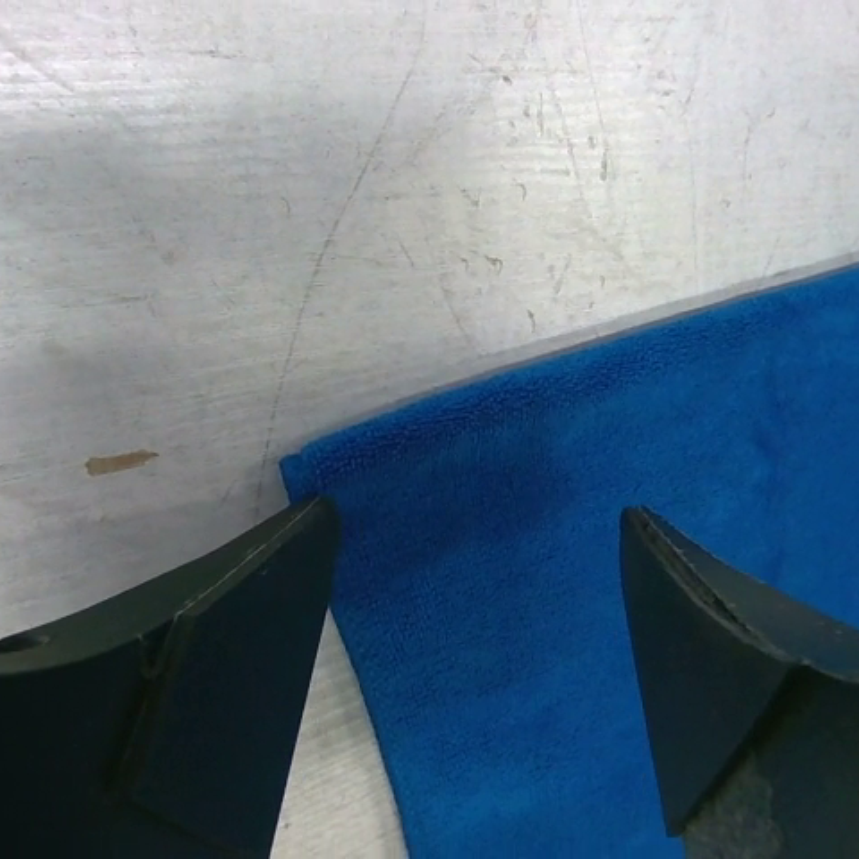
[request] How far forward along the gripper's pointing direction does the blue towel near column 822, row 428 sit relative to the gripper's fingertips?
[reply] 7.0cm
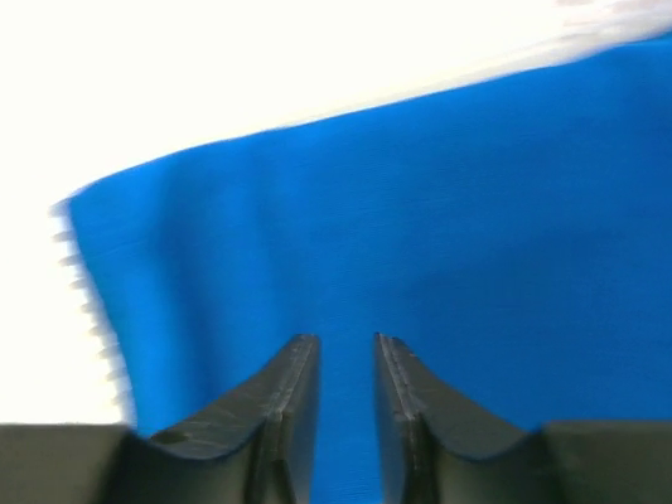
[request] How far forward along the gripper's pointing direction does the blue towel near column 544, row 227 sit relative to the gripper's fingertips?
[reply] 7.9cm
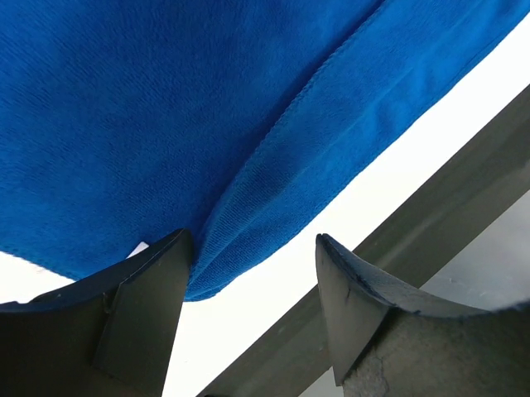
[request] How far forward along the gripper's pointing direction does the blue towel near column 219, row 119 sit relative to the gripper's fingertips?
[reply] 3.4cm
